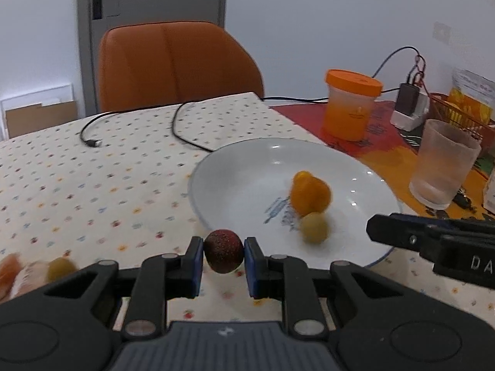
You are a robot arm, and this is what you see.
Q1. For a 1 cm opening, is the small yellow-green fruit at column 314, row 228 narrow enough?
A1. No.

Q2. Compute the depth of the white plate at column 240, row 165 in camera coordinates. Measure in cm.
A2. The depth is 32.1 cm.

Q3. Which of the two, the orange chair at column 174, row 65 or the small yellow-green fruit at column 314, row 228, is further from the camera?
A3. That's the orange chair.

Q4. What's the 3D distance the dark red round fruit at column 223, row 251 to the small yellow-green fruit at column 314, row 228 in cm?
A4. It's about 12.6 cm.

